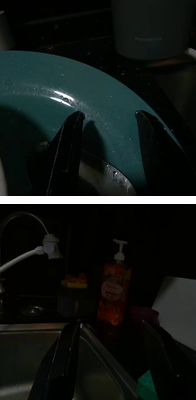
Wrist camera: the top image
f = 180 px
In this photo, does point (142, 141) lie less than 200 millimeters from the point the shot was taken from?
Yes
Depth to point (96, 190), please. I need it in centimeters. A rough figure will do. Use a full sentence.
The depth of point (96, 190) is 10 centimeters.
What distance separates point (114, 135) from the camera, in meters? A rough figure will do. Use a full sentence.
Point (114, 135) lies at roughly 0.12 meters from the camera.
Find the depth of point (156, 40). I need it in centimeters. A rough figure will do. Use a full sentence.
The distance between the lens and point (156, 40) is 24 centimeters.
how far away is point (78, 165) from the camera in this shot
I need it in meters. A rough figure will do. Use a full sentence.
Measured from the camera, point (78, 165) is 0.08 meters away.
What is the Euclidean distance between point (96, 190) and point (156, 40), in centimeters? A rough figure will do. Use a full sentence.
The vector from point (96, 190) to point (156, 40) has a length of 21 centimeters.
